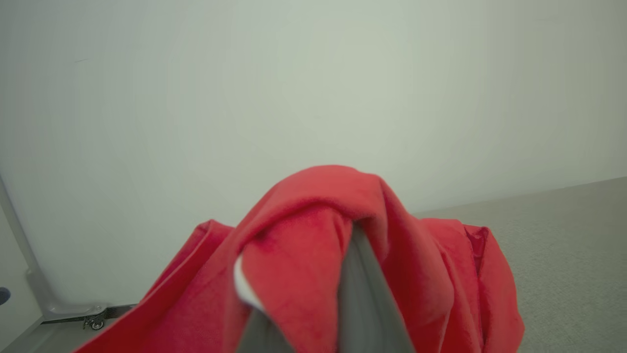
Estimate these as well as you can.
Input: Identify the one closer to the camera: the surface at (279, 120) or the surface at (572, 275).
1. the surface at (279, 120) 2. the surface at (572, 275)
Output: 2. the surface at (572, 275)
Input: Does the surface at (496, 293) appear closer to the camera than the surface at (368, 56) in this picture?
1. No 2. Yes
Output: 2. Yes
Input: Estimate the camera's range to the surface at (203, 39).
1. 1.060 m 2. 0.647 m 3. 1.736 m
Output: 2. 0.647 m
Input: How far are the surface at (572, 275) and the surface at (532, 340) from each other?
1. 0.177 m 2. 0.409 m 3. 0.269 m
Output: 1. 0.177 m
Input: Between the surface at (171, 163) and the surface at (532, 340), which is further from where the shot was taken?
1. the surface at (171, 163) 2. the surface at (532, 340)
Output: 1. the surface at (171, 163)
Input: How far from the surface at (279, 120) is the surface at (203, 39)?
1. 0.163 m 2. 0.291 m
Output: 2. 0.291 m
